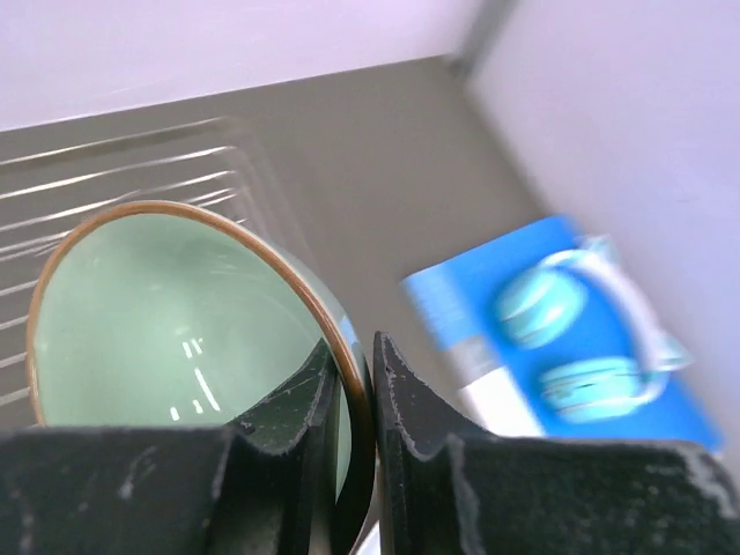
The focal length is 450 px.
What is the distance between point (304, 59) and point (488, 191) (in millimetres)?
283

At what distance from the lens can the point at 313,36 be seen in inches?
21.04

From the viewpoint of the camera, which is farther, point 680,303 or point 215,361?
point 680,303

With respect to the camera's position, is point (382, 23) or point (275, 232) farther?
point (382, 23)

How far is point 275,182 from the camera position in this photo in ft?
1.667

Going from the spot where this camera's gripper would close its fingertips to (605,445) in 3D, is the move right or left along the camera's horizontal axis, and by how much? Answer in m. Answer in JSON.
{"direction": "right", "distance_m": 0.021}

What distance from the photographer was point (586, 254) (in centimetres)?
52.1

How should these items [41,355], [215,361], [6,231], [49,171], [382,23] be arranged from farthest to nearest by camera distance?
[382,23]
[49,171]
[6,231]
[215,361]
[41,355]

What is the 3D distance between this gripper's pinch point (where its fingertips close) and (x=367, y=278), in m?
0.338

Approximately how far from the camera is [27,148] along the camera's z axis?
0.455 metres

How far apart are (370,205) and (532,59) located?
295 millimetres

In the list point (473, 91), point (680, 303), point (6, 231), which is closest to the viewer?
point (6, 231)

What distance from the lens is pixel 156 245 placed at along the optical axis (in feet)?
0.419

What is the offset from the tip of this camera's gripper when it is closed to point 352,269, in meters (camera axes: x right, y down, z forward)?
(-0.015, -0.032, 0.337)

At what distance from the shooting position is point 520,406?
45.5 cm

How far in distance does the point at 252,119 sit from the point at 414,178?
206 millimetres

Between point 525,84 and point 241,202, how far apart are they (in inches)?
16.04

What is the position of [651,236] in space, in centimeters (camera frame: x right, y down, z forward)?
(32.3, -5.1, 51.4)

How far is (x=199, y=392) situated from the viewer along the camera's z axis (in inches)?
6.19

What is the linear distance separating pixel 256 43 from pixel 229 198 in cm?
18.2

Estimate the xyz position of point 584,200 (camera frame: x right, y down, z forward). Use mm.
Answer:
(275, -104, 578)

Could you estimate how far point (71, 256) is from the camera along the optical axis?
11.8cm

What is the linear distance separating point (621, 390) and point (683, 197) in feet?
0.724

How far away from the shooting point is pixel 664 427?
0.492m

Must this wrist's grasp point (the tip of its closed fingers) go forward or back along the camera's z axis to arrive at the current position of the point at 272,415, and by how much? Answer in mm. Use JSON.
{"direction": "back", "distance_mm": 67}

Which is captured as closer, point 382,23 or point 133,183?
point 133,183

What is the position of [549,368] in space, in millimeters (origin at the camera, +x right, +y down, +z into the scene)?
(192, 93, 483)
